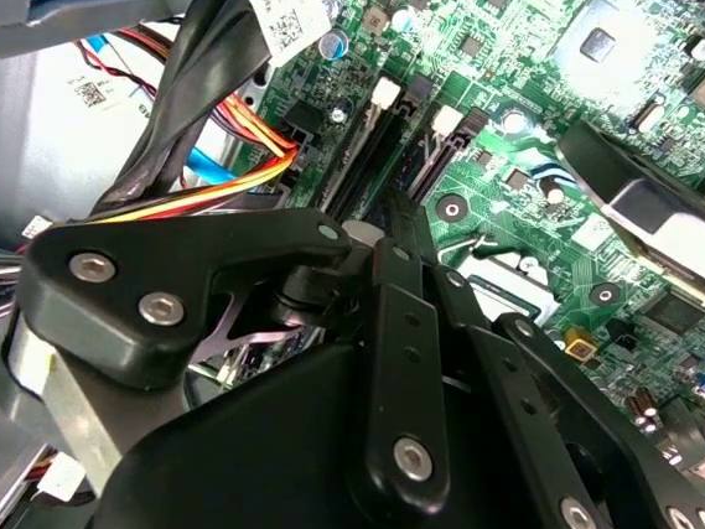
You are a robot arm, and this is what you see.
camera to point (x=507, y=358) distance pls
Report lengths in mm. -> around 98 millimetres
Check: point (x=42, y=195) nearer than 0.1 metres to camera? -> no
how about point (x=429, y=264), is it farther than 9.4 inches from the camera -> no
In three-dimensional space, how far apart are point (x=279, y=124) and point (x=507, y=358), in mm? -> around 106 millimetres
